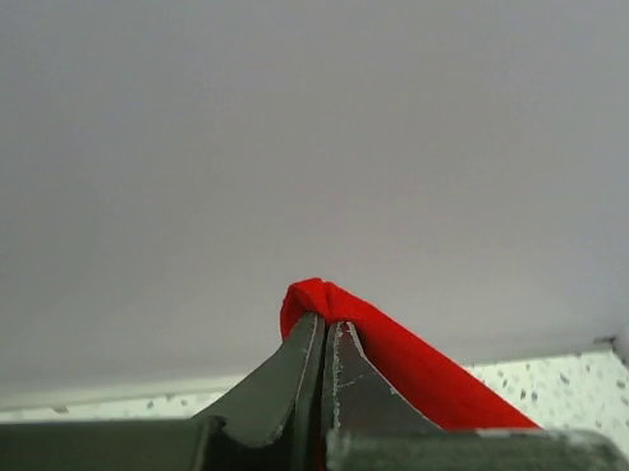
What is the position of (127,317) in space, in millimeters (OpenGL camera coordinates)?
(-229, -101, -629)

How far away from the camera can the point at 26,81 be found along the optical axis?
1.410ft

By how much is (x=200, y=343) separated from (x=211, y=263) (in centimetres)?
14.8

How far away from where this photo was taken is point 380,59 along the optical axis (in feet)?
1.591

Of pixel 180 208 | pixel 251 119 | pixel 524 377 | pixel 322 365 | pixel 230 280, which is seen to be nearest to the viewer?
pixel 322 365

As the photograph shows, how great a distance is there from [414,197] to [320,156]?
5.59 inches

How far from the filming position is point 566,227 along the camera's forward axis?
72.4 centimetres

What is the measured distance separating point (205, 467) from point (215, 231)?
55.0 cm

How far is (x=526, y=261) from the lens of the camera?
0.751m

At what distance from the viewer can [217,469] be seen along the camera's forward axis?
0.127 feet

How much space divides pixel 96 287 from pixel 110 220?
0.100 metres

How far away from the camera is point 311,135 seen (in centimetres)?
52.3

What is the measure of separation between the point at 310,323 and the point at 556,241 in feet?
2.350

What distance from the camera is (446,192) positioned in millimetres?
619

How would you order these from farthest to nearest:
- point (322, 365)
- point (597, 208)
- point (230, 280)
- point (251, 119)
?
point (597, 208) > point (230, 280) > point (251, 119) > point (322, 365)

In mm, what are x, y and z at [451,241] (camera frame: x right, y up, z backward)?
(191, -9, -680)

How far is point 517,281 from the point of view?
78.1 centimetres

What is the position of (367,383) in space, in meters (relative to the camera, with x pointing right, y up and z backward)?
(0.010, -0.027, -0.089)

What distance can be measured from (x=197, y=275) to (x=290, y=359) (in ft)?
1.721

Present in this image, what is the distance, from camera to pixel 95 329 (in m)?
0.629

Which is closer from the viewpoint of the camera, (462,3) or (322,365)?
(322,365)

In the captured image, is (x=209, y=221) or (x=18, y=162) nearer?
(x=18, y=162)

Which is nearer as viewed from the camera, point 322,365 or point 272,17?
point 322,365
